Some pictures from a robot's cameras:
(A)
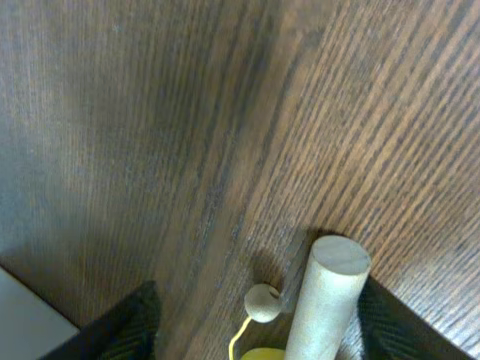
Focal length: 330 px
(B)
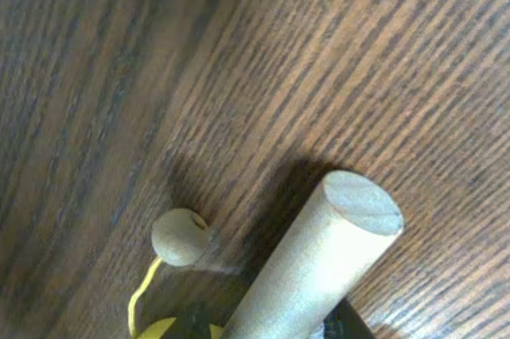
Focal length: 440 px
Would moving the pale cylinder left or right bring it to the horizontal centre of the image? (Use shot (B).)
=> left
